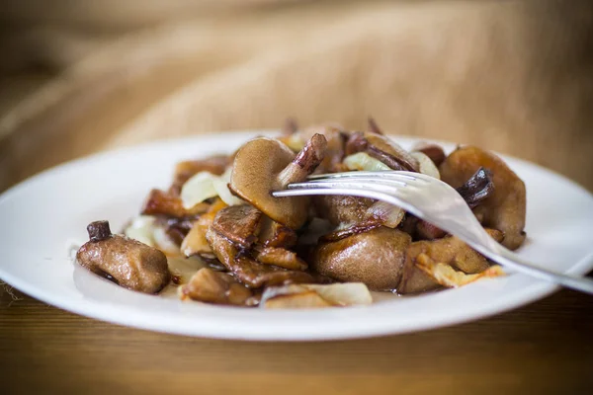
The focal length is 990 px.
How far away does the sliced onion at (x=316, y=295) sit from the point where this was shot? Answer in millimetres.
roughly 329 millimetres
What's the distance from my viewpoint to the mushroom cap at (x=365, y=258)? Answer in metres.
roughly 0.352 metres
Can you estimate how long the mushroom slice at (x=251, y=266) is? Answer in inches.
roughly 1.6 inches
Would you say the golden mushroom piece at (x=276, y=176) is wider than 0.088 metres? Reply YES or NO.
NO
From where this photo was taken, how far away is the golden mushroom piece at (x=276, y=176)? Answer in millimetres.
roughly 368 millimetres
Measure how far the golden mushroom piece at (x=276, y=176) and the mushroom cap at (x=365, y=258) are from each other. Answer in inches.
roughly 1.8 inches
